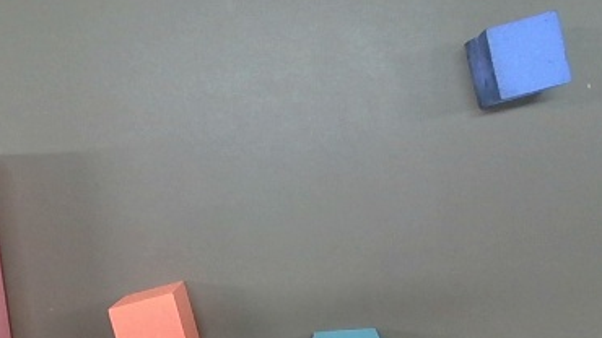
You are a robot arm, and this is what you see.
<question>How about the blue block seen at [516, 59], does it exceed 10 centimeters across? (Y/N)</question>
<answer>N</answer>
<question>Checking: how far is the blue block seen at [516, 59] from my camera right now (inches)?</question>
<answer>20.0</answer>
